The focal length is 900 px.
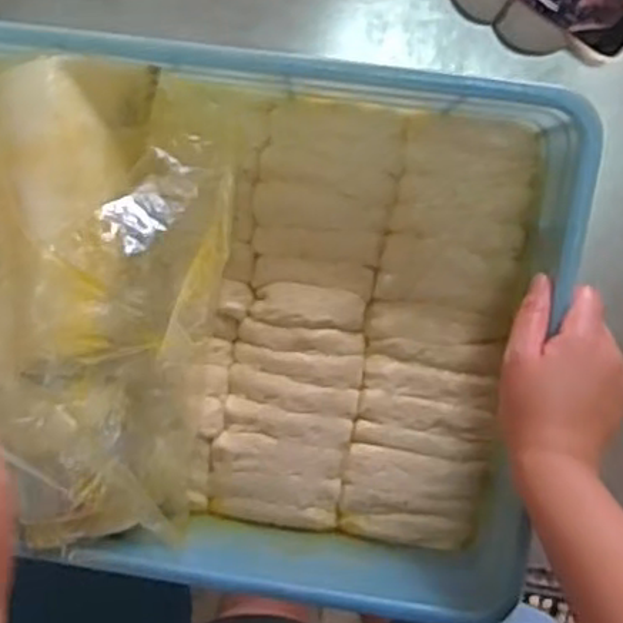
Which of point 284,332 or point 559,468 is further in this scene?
point 284,332

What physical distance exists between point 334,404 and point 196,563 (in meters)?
0.147

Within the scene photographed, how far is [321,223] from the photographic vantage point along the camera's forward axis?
0.618m

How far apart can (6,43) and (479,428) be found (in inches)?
16.18

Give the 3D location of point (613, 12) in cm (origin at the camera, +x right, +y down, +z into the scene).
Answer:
(20.4, -20.3, 62.8)

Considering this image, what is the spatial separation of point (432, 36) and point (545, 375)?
0.931ft

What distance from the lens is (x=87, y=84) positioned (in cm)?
54.6

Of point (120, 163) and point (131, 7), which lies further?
point (131, 7)

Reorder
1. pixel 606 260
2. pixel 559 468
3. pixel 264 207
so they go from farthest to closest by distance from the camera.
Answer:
pixel 606 260 > pixel 264 207 > pixel 559 468

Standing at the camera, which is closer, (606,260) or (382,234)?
(382,234)

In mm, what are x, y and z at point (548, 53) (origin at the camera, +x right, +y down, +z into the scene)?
(171, -188, 671)

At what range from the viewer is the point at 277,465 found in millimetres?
649

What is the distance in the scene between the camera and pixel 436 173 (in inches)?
25.05

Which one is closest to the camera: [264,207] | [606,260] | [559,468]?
[559,468]

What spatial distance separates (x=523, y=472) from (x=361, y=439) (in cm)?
15.7

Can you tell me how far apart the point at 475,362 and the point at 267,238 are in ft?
0.571

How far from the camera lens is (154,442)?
59.5 centimetres

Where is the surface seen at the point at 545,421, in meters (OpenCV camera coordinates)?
(0.136, 0.065, 0.538)

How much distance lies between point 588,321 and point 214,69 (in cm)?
27.1

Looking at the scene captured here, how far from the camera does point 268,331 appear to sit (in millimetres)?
631

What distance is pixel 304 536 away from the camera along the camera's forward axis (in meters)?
0.664

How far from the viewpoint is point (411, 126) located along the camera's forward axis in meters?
0.630

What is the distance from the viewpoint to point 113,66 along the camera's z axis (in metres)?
0.548
